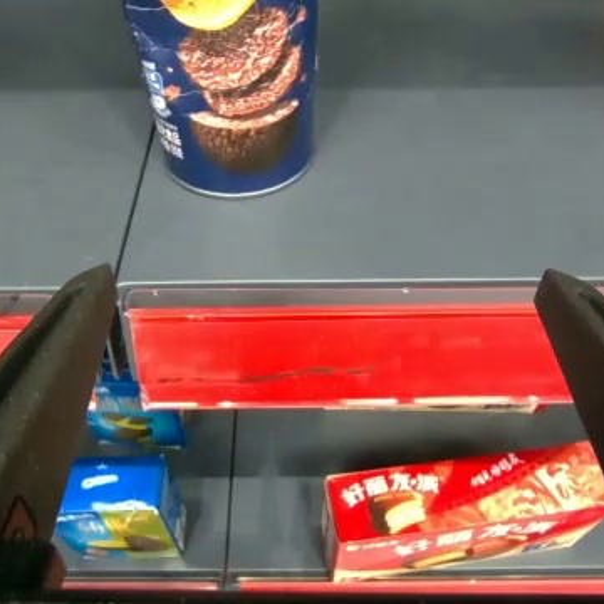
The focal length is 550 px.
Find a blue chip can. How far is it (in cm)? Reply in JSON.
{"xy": [229, 49], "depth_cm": 19.5}
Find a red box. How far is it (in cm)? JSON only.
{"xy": [418, 517], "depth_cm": 45.1}
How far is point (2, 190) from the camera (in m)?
0.244
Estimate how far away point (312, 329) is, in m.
0.202
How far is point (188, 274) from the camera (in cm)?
21.3
